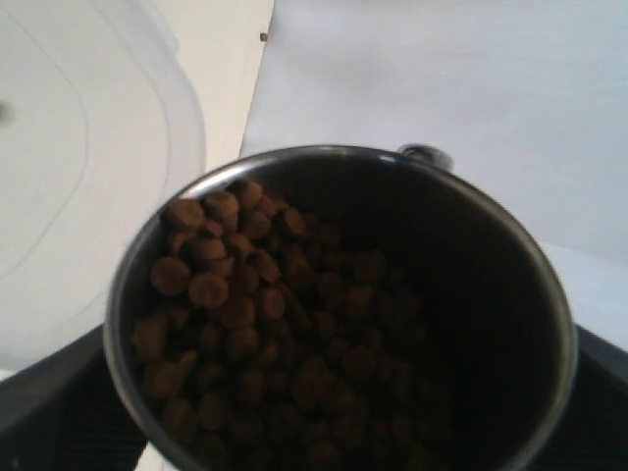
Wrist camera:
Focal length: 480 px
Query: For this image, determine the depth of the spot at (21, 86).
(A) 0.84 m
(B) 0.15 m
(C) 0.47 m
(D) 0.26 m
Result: D
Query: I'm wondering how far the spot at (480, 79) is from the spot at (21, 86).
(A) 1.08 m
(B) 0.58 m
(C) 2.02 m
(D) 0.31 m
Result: D
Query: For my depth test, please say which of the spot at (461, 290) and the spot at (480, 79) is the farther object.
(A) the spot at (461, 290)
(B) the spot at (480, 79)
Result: B
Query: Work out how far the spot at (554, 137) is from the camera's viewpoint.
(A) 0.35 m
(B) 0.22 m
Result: A
